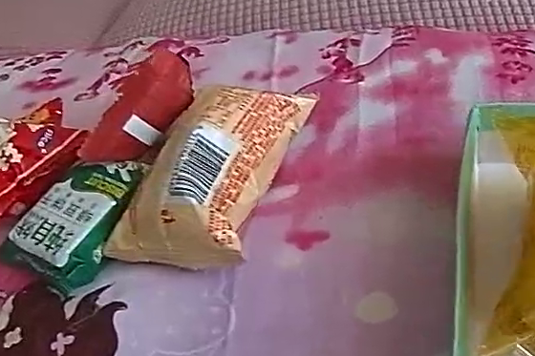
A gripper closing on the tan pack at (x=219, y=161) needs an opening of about 1.8 in.
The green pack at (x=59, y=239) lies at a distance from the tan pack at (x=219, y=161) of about 3.0 in.
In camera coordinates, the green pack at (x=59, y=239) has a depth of 8.9 in.
